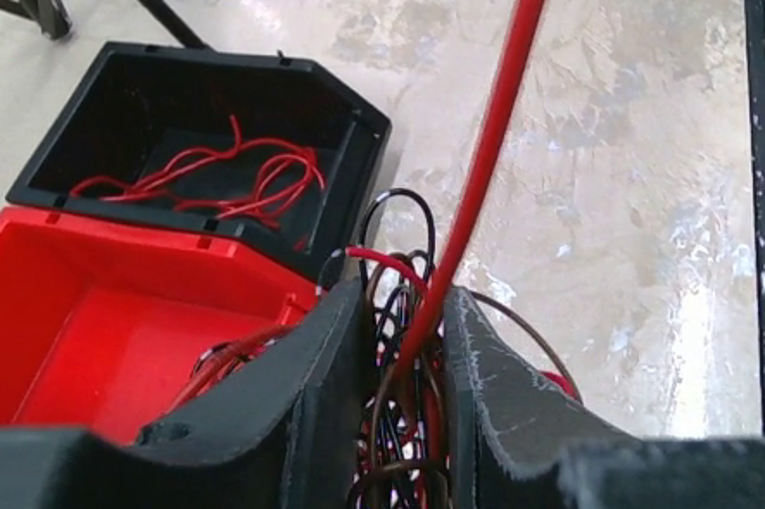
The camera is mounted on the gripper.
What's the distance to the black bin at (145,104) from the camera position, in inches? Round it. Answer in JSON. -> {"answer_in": 18}
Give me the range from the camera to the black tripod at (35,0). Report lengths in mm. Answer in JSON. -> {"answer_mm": 500}
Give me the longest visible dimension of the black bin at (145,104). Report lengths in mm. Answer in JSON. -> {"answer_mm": 183}
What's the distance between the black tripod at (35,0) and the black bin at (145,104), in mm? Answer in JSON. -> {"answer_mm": 147}
